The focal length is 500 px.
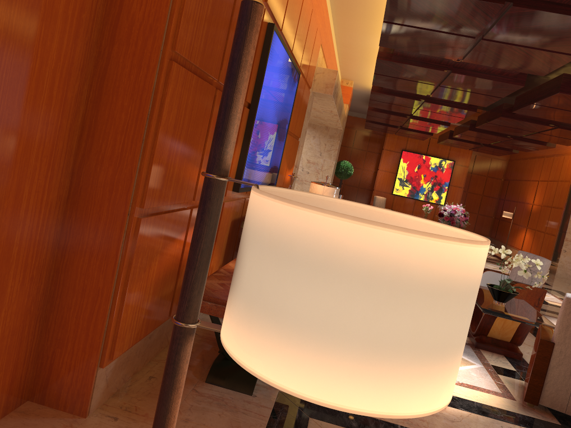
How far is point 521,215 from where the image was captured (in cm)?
1747

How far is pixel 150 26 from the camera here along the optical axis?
7.71 feet

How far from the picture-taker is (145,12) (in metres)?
2.35

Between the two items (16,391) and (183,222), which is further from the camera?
(183,222)

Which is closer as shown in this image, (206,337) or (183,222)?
(183,222)

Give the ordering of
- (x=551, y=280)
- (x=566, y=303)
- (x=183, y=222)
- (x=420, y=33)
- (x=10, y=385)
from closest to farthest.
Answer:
(x=10, y=385) → (x=183, y=222) → (x=566, y=303) → (x=420, y=33) → (x=551, y=280)

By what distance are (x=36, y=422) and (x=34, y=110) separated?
1.48m

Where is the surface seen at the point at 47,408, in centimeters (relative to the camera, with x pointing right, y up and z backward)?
(-120, -98, -256)

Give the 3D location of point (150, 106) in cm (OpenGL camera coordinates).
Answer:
(-66, 53, -241)

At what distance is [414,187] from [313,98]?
1096cm

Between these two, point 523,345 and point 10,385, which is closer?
point 10,385

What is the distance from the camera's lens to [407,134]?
1688 cm

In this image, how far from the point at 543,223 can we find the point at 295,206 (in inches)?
663

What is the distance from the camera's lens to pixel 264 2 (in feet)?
12.9

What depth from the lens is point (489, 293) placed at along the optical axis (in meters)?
5.84

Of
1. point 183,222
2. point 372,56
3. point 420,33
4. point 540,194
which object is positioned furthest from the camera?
point 540,194

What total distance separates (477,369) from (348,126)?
17396mm

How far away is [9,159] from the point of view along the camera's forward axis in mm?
2001

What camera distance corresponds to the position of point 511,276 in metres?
7.04

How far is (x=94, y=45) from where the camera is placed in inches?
93.8

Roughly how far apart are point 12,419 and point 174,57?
6.29 feet

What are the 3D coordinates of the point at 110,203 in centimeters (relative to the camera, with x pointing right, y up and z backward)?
(-86, 5, -244)

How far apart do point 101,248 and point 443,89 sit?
744 centimetres
